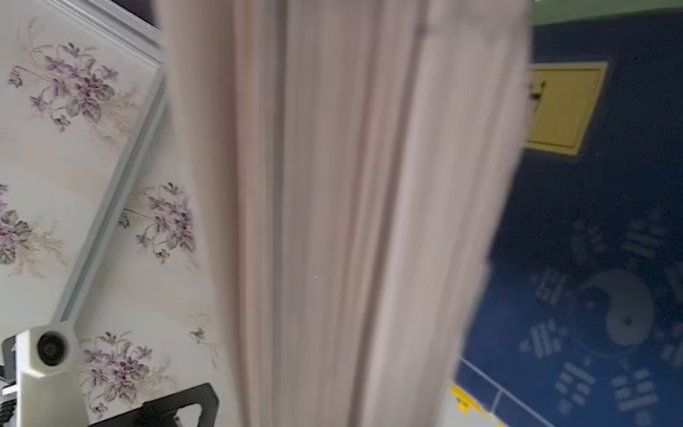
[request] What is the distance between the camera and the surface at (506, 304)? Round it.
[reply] Roughly 19 centimetres.
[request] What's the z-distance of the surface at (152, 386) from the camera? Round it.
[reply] Roughly 78 centimetres.
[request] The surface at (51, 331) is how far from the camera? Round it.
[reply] Roughly 34 centimetres.
